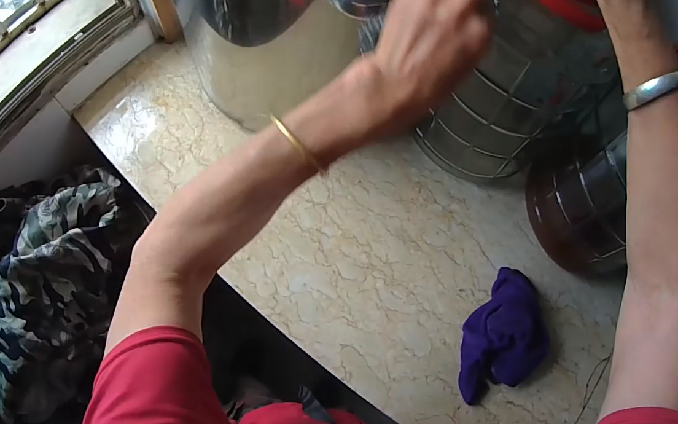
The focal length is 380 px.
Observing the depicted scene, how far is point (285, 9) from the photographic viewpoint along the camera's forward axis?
42.1cm

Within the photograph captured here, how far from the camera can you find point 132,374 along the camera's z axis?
0.185 meters

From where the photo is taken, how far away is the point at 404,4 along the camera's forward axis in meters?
0.229

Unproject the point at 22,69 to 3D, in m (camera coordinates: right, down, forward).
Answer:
(-0.630, -0.277, 0.522)

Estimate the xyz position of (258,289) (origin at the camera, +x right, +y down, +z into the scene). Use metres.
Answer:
(-0.109, 0.109, 0.512)

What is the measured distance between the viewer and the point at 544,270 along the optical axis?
1.842 feet

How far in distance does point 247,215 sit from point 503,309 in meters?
0.392

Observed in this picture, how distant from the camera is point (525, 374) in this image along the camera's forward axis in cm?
45.4

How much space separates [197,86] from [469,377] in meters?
0.643

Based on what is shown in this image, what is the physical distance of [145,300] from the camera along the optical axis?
0.222m

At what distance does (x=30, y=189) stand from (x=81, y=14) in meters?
0.382

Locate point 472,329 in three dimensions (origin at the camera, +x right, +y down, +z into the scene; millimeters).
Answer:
(195, 170, 505)

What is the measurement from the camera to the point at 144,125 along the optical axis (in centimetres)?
57.8

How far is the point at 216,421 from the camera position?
21.8 cm

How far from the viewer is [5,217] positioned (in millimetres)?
484
